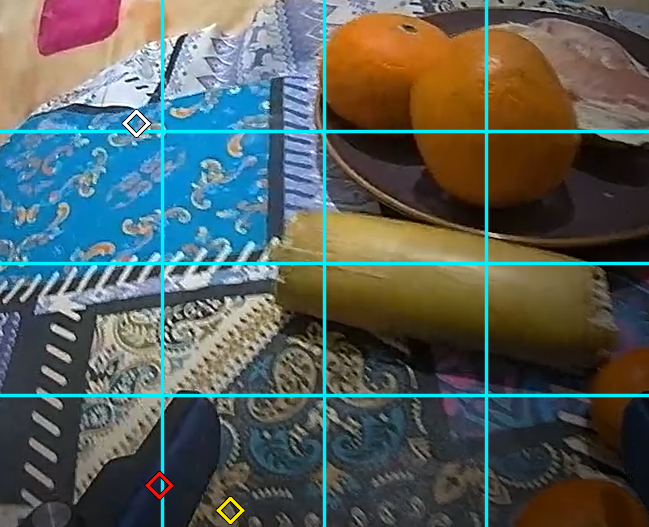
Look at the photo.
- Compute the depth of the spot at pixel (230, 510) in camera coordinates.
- That's 6.3 in.
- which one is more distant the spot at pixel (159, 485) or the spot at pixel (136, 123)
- Probably the spot at pixel (136, 123).
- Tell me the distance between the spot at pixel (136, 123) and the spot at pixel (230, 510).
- That's roughly 8.2 in.
